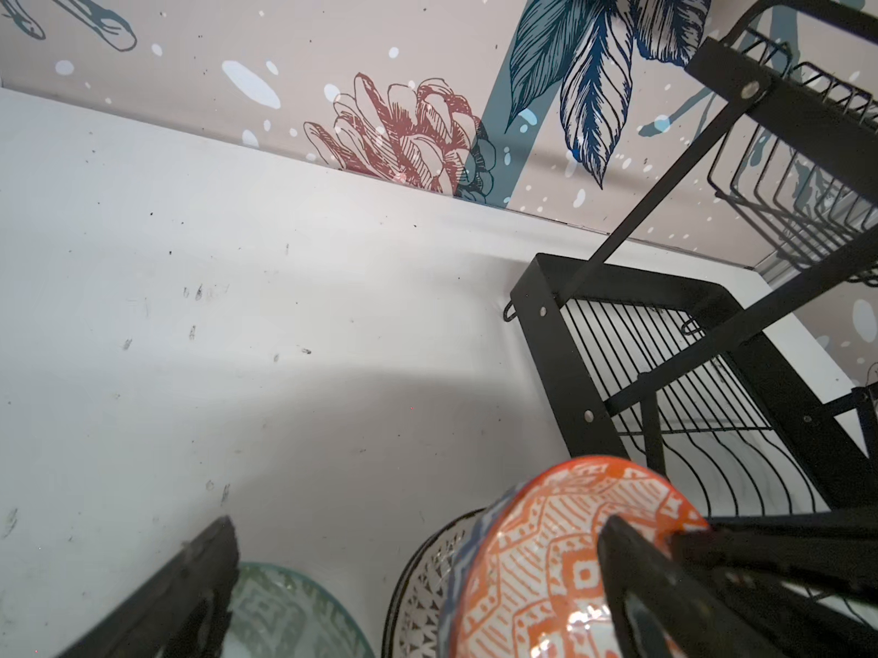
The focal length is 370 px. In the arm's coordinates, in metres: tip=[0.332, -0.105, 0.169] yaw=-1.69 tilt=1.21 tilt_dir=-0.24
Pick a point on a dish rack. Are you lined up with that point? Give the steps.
Dish rack: at (646, 380)
Spot straight below the gripper: (328, 607)
Gap right in the picture ~ 0.171 m
Gap up in the picture ~ 0.105 m
Picture right, in the arm's axes = (cos(yaw), sin(yaw)) = (cos(-1.69), sin(-1.69)) = (-0.119, -0.993)
Picture up, in the arm's axes = (-sin(yaw), cos(yaw)) = (0.993, -0.119)
Move = gap right * picture right + gap up * picture up = 0.171 * (-0.119, -0.993) + 0.105 * (0.993, -0.119) = (0.084, -0.182) m
Goal = tip + move = (0.332, -0.105) + (0.084, -0.182) = (0.416, -0.287) m
Distance to move = sqrt(0.084**2 + (-0.182)**2) = 0.200 m
Lined up (within 0.02 m)? 0.200 >= 0.02, so no
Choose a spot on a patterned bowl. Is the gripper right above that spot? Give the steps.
Patterned bowl: at (533, 608)
Spot straight below the gripper: (328, 607)
Gap right in the picture ~ 0.068 m
Gap up in the picture ~ -0.008 m
Picture right, in the arm's axes = (cos(yaw), sin(yaw)) = (cos(-1.69), sin(-1.69)) = (-0.119, -0.993)
Picture up, in the arm's axes = (-sin(yaw), cos(yaw)) = (0.993, -0.119)
Move = gap right * picture right + gap up * picture up = 0.068 * (-0.119, -0.993) + (-0.008) * (0.993, -0.119) = (-0.016, -0.067) m
Goal = tip + move = (0.332, -0.105) + (-0.016, -0.067) = (0.316, -0.172) m
Distance to move = sqrt((-0.016)**2 + (-0.067)**2) = 0.069 m
Lined up (within 0.02 m)? 0.069 >= 0.02, so no
